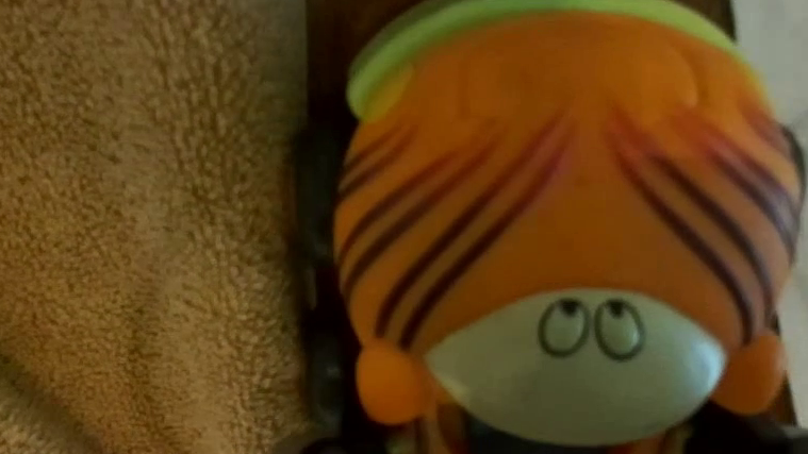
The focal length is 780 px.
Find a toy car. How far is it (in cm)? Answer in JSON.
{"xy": [547, 209], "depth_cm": 11.6}
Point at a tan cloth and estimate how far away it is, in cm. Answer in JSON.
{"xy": [3, 79], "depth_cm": 15.0}
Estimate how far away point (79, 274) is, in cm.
17.2
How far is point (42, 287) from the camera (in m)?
0.173
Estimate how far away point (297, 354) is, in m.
0.183
